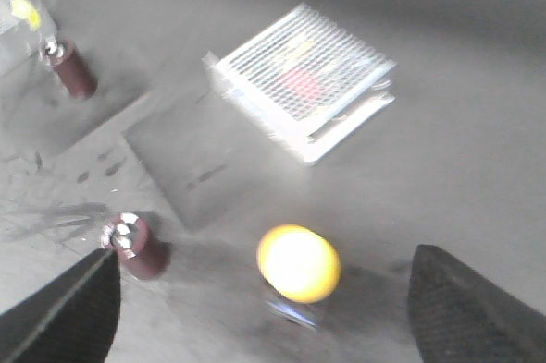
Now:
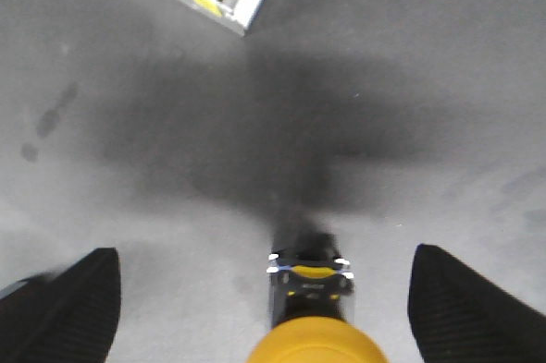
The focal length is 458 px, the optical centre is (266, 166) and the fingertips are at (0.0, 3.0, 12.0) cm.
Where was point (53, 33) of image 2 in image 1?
[224, 144]
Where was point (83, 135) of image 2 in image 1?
[219, 186]
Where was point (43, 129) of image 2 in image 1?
[202, 178]
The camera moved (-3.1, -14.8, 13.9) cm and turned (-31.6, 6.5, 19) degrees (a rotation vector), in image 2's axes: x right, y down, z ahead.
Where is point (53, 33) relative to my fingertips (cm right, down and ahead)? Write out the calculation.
In image 1: (224, 144)
Lens distortion: small
Without the rotation = (224, 144) rotated by (31.6, -6.5, -19) degrees = (102, -115)
Disparity in y = -115 - 33 = -148 px
Pixels from centre = -115 - 166 = -281 px
Depth = (focal length * move down - pixels from centre * move ahead) / disparity = (458 * (-14.8) - (-281) * 13.9) / (-148) = (-6778.4 - (-3905.9)) / (-148) = -2872.5 / (-148) = 19.4 cm
Right of the camera = (x - centre x) * depth / focal length = (53 - 266) * 19.4 / 458 = -9.0 cm
Down from the camera = (y - centre y) * depth / focal length = (33 - 166) * 19.4 / 458 = -5.6 cm
From the fingertips = (right, down, depth) - fingertips = (-9.0, -5.6, 19.4) - (0.0, 3.0, 12.0) = (-9.0, -8.6, 7.4) cm
Between the fingers? no
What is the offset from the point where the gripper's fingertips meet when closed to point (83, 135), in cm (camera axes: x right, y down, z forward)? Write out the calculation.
In image 1: (219, 186)
Lens distortion: small
Without the rotation = (219, 186) rotated by (31.6, -6.5, -19) degrees = (119, -58)
Disparity in y = -58 - 135 = -193 px
Pixels from centre = -58 - 166 = -224 px
Depth = (focal length * move down - pixels from centre * move ahead) / disparity = (458 * (-14.8) - (-224) * 13.9) / (-193) = (-6778.4 - (-3113.6)) / (-193) = -3664.8 / (-193) = 19.0 cm
Right of the camera = (x - centre x) * depth / focal length = (83 - 266) * 19.0 / 458 = -7.6 cm
Down from the camera = (y - centre y) * depth / focal length = (135 - 166) * 19.0 / 458 = -1.3 cm
From the fingertips = (right, down, depth) - fingertips = (-7.6, -1.3, 19.0) - (0.0, 3.0, 12.0) = (-7.6, -4.3, 7.0) cm
Between the fingers? no
